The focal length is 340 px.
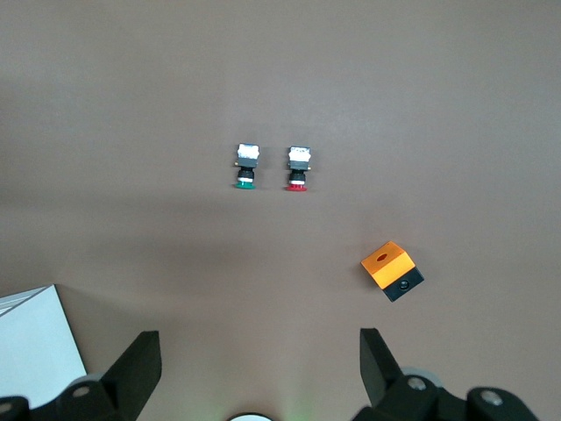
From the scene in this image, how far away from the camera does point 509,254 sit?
670 millimetres

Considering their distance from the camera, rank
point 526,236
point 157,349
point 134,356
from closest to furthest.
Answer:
point 134,356
point 157,349
point 526,236

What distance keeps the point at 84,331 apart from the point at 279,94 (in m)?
0.59

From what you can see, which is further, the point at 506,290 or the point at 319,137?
the point at 506,290

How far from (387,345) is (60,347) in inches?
24.98

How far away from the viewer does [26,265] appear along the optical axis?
25.13 inches

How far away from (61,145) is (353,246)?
0.57 m

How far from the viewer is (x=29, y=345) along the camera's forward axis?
54.9cm

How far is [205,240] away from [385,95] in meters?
0.42

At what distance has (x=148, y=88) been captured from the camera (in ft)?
1.93

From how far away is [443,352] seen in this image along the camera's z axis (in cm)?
70.6

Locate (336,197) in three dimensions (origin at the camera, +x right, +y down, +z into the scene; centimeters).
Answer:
(10.1, -2.6, 63.8)

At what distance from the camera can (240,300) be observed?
0.67 m

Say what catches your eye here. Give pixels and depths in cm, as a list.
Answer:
- green button [246,167]: 60.2 cm
- red button [297,167]: 59.7 cm

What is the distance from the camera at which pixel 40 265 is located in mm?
639

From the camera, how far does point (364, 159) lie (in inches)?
24.65

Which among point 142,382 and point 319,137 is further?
point 319,137

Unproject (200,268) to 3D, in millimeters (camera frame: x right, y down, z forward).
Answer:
(-158, 110, 653)
